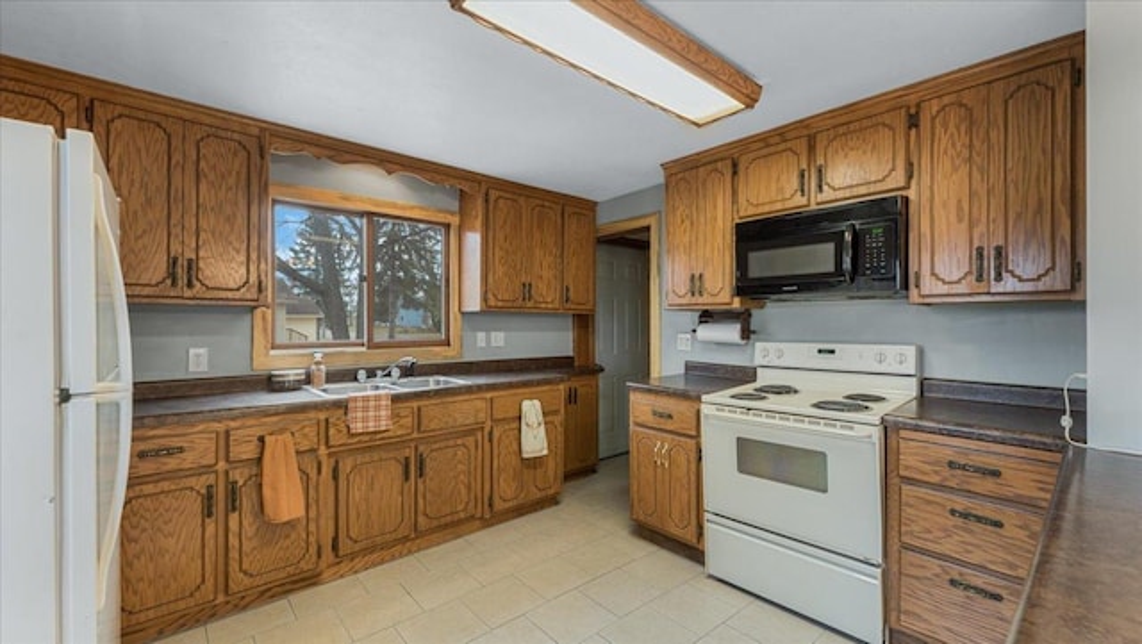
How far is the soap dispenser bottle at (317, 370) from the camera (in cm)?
277.0
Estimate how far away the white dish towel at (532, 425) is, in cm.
317.8
